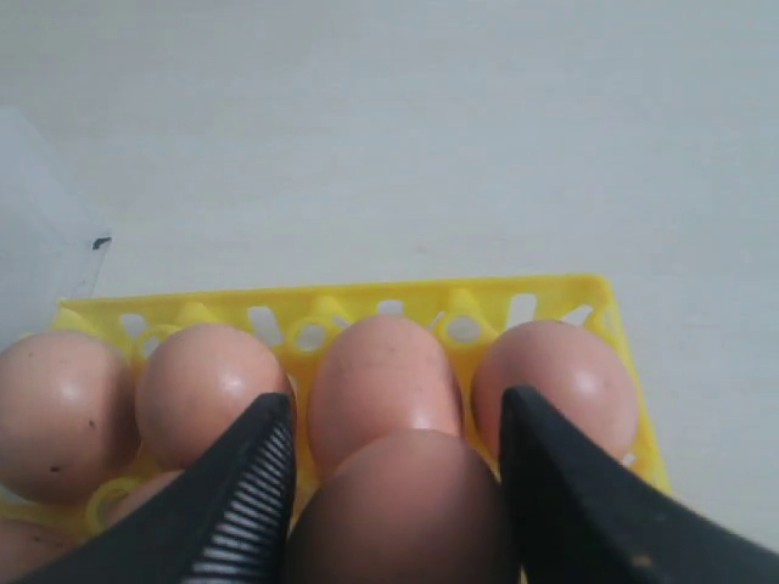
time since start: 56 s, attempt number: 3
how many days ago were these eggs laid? can't tell from the photo
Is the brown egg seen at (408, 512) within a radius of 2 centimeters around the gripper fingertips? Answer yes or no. no
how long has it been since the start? 56 s
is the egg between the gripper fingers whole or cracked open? it looks whole
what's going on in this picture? a gripper with two dark fingers is around a brown egg, with more brown eggs sitting in a yellow tray on a pale surface.
